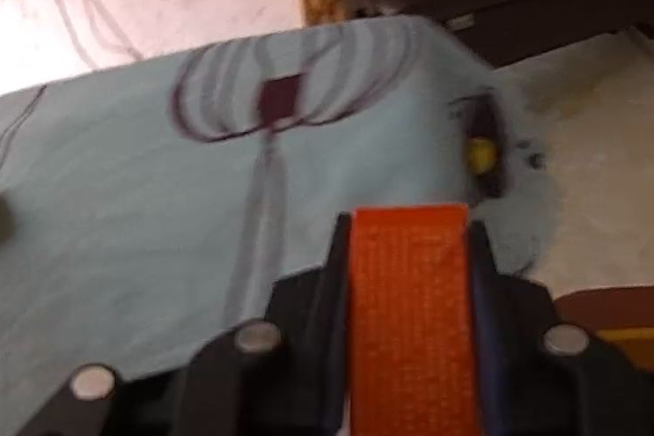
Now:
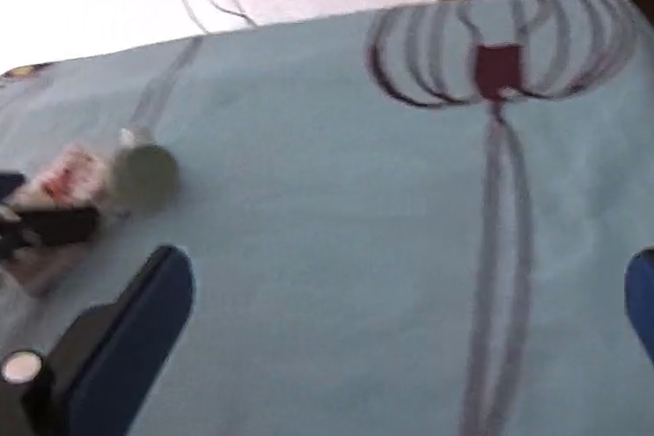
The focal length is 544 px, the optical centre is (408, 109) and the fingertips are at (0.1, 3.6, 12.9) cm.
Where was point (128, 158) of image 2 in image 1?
out of view
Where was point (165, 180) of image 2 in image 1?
[4, 220]
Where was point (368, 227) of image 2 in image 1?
[149, 256]
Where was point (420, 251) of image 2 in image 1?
[187, 277]
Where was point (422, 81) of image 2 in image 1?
[213, 117]
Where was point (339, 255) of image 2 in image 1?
[123, 282]
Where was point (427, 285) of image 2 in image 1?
[188, 308]
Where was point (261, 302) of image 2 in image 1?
[63, 325]
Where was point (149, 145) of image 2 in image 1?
out of view
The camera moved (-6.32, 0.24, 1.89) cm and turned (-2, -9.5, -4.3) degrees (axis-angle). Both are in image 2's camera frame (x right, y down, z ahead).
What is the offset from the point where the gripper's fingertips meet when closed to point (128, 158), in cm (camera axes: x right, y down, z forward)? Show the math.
Match in image 1: out of view, so can't triangulate
Estimated depth ~ 22.6 cm
Right of the camera ~ -12.9 cm
Down from the camera ~ 2.2 cm
From the fingertips = (right, down, depth) - fingertips = (-12.9, 2.2, 22.6) - (0.1, 3.6, 12.9) = (-13.0, -1.4, 9.7) cm
If I closed now, would that point be between the fingertips? no
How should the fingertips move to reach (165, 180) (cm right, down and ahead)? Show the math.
Match in image 1: (4, 220)
Lens distortion: too large to triangulate
Estimated depth ~ 23.9 cm
Right of the camera ~ -11.6 cm
Down from the camera ~ 3.4 cm
From the fingertips = (right, down, depth) - fingertips = (-11.6, 3.4, 23.9) - (0.1, 3.6, 12.9) = (-11.7, -0.2, 11.0) cm
If I closed now, would that point be between the fingertips? no
